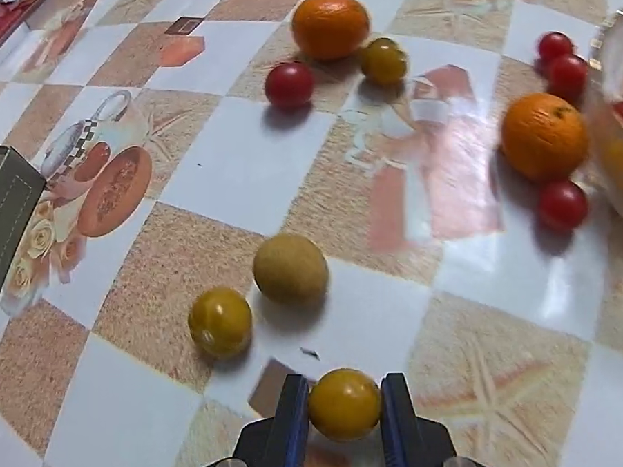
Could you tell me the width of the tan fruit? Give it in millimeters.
27 mm.

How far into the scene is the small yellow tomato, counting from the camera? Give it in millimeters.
111 mm.

